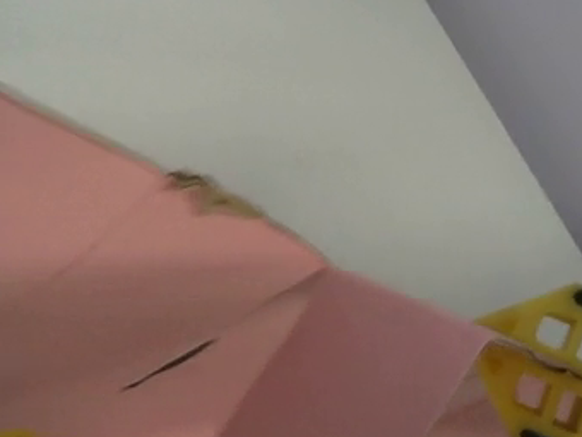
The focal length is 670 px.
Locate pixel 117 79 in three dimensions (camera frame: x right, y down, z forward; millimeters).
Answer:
(-97, -78, 375)

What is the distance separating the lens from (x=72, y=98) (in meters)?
0.34

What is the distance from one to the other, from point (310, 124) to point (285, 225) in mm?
105

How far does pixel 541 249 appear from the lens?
619 millimetres

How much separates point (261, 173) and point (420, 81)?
285mm

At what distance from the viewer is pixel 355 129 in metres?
0.51

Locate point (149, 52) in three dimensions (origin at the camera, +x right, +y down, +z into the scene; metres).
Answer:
(-0.085, -0.100, 0.404)

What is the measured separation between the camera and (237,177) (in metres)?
0.40

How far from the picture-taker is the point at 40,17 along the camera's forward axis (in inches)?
14.17

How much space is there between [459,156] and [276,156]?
0.24 metres

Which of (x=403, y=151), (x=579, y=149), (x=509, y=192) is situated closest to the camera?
(x=403, y=151)

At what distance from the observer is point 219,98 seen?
425mm

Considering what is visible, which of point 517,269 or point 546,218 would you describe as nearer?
point 517,269

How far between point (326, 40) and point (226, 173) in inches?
8.44

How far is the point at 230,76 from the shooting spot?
0.44 metres

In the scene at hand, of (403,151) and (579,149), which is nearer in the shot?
(403,151)

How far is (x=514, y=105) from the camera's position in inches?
29.39

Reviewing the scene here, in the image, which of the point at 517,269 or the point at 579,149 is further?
the point at 579,149

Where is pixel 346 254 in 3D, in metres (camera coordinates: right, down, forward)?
(0.035, 0.023, 0.426)

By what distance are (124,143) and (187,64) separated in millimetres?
92

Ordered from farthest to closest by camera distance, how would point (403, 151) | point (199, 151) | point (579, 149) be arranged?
point (579, 149) > point (403, 151) > point (199, 151)

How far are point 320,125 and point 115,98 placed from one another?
0.17 metres

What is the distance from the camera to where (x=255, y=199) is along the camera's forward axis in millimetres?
397
